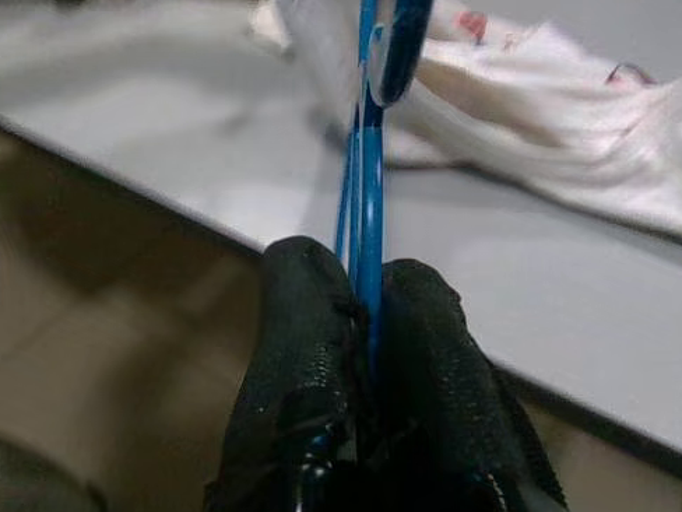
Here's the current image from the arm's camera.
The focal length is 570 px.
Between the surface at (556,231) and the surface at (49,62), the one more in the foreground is the surface at (556,231).
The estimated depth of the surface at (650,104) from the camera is 30.1 cm.
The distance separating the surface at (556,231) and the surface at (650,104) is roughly 9.7 cm.
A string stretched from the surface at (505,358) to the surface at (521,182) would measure 10.2 cm.
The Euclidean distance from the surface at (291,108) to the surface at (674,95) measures 21.4 cm.
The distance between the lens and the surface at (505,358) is 22.6 cm.
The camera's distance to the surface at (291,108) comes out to 34.9 cm.
